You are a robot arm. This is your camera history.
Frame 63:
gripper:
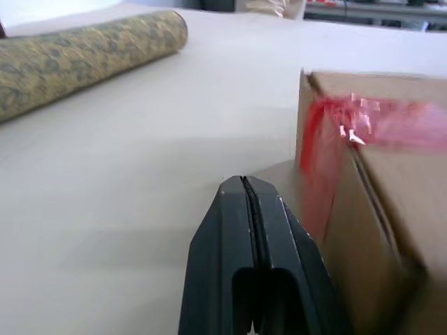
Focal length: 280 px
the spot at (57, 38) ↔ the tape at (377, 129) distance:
26.1 centimeters
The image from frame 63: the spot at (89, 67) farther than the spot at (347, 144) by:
16.2 centimeters
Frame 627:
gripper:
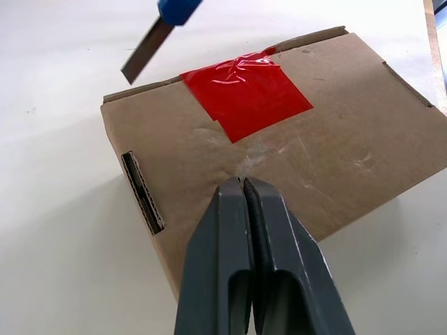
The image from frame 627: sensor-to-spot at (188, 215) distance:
10.0 centimeters
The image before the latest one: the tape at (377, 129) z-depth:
7.6 centimeters
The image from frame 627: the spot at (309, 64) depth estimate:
14.3 centimeters
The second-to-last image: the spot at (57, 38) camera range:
23.2 centimeters
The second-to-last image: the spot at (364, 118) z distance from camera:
8.2 centimeters
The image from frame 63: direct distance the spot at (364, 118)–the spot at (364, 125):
0.5 centimeters
